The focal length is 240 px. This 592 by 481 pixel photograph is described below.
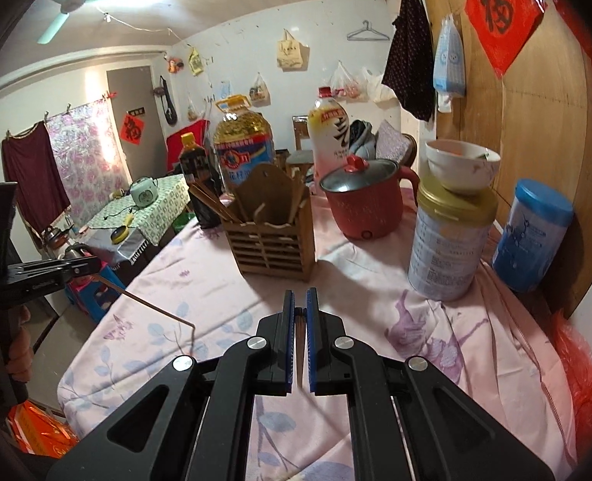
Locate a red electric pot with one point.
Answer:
(364,197)

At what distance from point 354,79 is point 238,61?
51.58 inches

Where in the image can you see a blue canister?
(532, 237)

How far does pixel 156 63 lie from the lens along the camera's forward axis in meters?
2.053

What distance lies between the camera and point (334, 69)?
6.304 ft

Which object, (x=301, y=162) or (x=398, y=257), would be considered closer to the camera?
(x=398, y=257)

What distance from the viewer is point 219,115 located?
2491 millimetres

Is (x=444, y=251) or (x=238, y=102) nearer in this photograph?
(x=444, y=251)

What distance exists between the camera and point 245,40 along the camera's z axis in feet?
6.149

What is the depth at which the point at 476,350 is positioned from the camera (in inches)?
8.82

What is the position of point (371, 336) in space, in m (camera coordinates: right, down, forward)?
(0.106, 0.137, 0.305)

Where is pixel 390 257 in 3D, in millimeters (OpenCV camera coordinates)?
(181, 33, 429)

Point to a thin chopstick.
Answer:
(135, 298)

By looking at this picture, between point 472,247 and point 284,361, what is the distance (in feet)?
1.027

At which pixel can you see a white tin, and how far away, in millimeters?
(446, 240), 274 millimeters

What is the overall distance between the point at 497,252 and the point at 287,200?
408mm

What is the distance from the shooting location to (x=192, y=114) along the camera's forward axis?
2.536 m

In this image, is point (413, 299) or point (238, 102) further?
point (238, 102)

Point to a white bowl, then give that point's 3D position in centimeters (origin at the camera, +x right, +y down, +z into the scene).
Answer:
(461, 165), at (19.8, -8.9, 22.3)

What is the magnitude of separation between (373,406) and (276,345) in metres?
0.044

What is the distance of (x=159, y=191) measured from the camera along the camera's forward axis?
1.734m

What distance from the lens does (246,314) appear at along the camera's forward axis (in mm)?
373
